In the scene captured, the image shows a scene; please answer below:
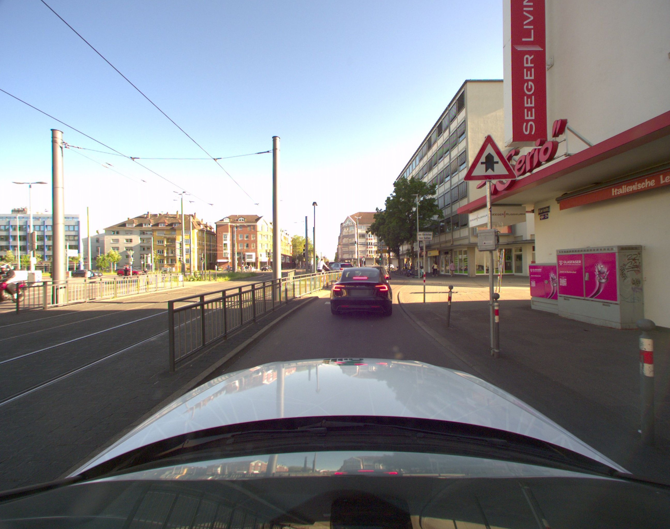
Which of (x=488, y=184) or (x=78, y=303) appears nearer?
(x=488, y=184)

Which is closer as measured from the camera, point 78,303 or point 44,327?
point 44,327

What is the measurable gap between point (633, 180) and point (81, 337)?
38.4 ft

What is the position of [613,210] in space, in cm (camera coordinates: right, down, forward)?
(624, -119, 572)

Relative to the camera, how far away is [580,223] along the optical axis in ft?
21.3

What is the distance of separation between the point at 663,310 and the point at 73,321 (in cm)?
1368

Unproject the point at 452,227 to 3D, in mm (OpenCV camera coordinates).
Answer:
(13083, -4079, 28974)

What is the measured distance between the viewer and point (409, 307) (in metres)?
8.46

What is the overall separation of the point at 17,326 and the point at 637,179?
1444cm

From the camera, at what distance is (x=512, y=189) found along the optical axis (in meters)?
6.63

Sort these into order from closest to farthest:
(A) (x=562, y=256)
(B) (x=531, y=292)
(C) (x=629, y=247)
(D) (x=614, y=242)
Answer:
(C) (x=629, y=247)
(D) (x=614, y=242)
(A) (x=562, y=256)
(B) (x=531, y=292)

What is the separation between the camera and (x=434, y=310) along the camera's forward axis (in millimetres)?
7791

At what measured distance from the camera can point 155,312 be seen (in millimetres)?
7729

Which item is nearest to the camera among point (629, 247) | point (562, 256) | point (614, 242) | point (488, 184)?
point (488, 184)

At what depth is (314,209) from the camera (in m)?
13.1

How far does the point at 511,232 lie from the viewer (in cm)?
2484

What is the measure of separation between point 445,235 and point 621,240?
2668 cm

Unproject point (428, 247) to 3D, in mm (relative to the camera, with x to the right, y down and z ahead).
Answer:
(13093, -2198, 36993)

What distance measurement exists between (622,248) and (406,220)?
968 inches

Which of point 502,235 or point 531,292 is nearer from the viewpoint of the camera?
point 531,292

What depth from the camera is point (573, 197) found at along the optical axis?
6237 mm

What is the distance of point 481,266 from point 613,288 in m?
23.5

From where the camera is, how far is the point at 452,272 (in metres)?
26.9
